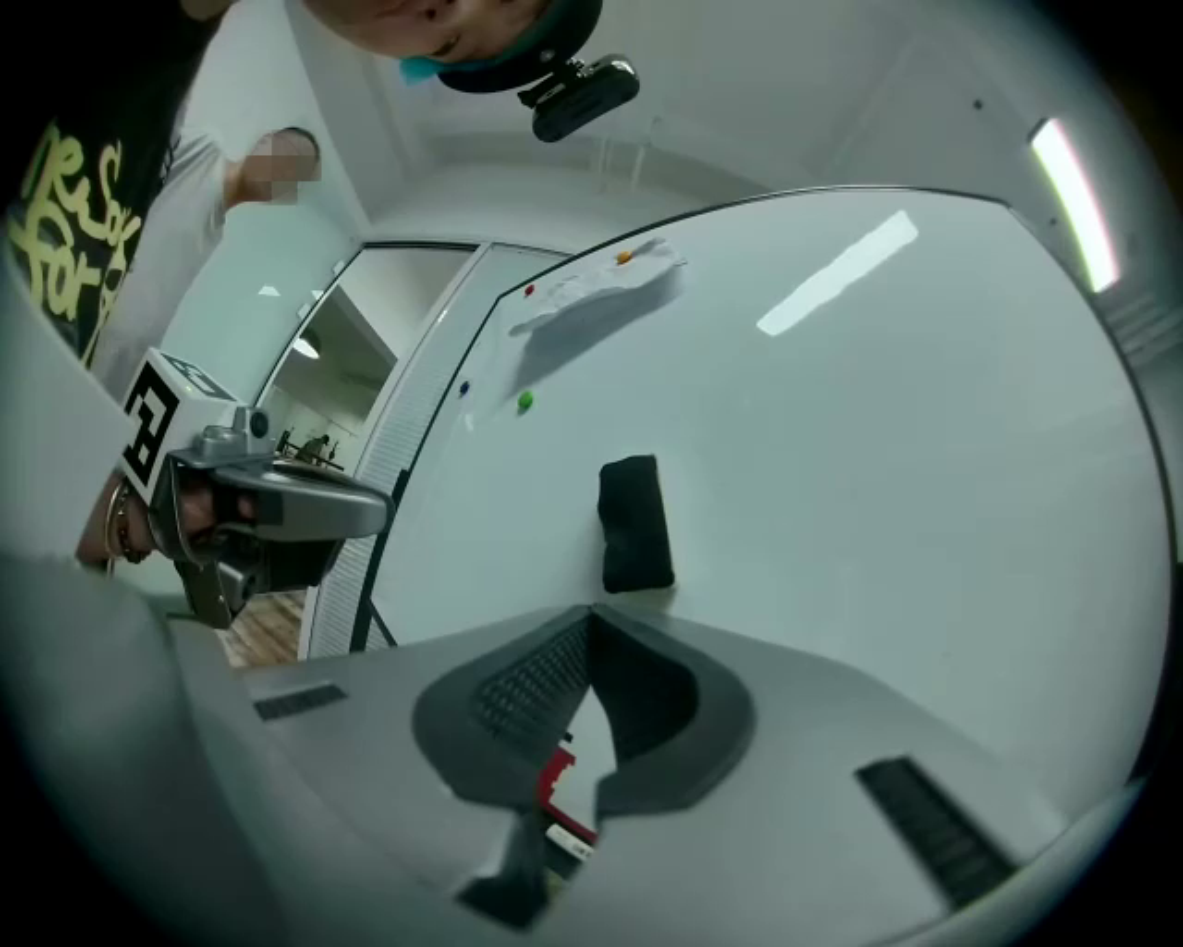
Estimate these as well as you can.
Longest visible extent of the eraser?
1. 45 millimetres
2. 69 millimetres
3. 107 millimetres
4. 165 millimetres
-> 3. 107 millimetres
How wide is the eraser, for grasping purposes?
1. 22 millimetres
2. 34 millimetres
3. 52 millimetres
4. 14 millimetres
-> 3. 52 millimetres
